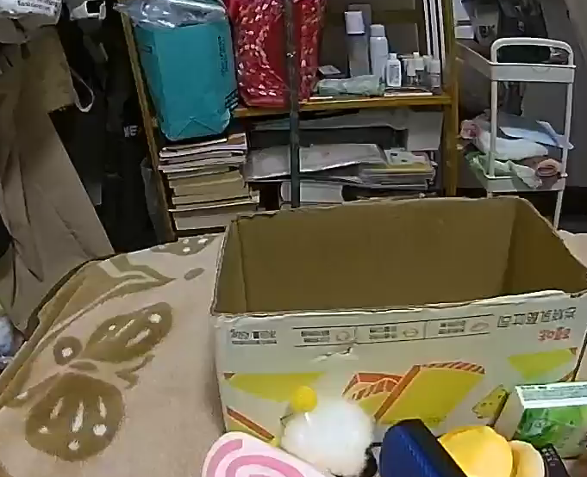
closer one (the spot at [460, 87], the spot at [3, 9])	the spot at [3, 9]
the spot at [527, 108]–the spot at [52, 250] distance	118.9cm
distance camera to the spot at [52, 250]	109.3cm
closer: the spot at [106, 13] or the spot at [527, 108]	the spot at [106, 13]
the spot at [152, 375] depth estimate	42.4cm
